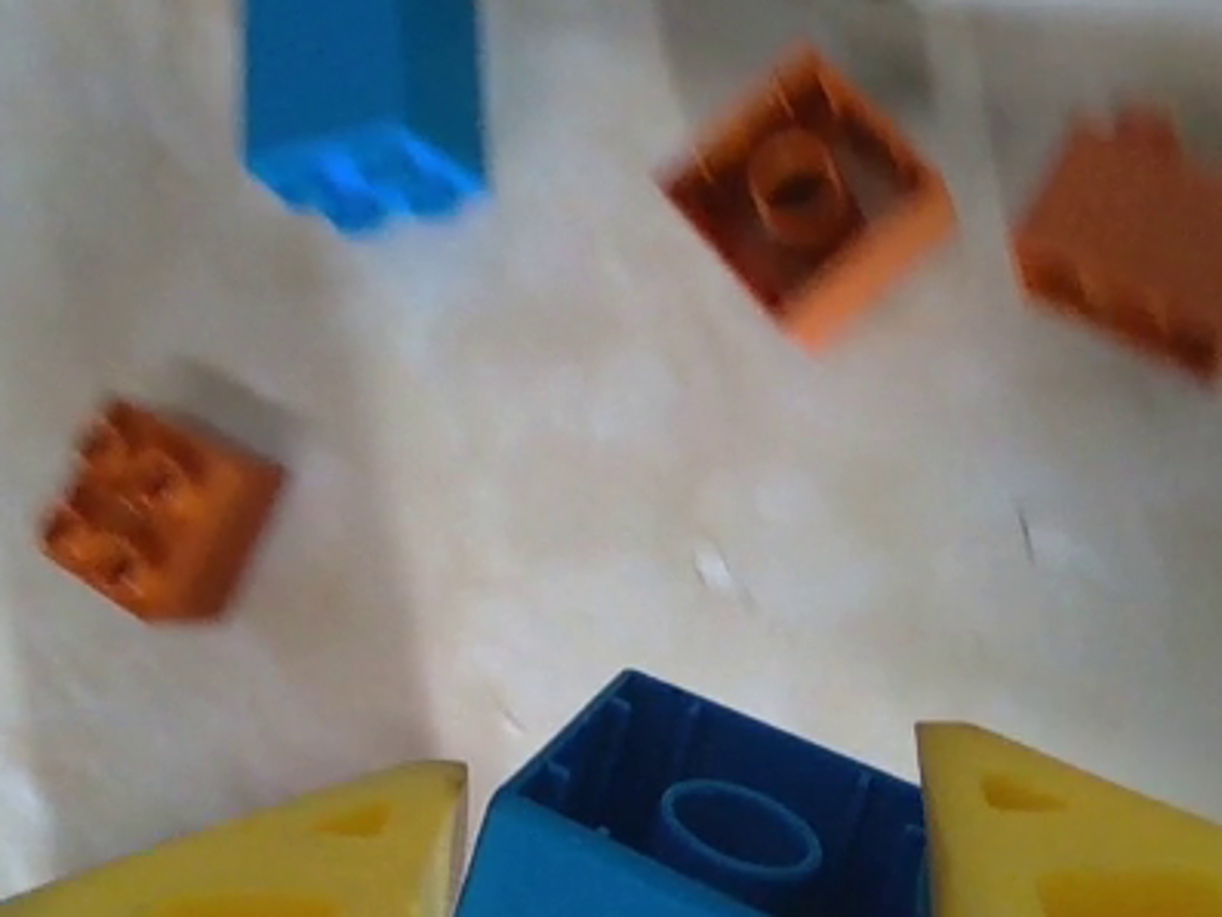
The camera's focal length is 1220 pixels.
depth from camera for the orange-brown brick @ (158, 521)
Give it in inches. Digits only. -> 8.2
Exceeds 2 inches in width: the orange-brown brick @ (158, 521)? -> no
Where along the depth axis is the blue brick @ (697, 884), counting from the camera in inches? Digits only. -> 2.9
